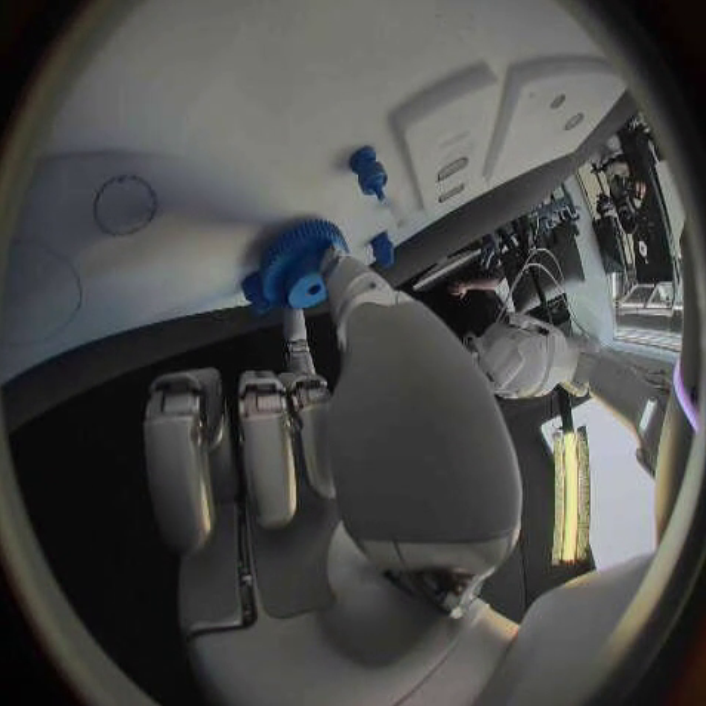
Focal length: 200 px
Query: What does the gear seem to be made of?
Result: The gear seems to be made of plastic.
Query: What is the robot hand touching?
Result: The robot hand is touching a blue gear with its fingers.
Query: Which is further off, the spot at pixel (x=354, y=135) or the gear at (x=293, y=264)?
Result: gear at (x=293, y=264)
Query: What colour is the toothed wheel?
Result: The toothed wheel is blue.
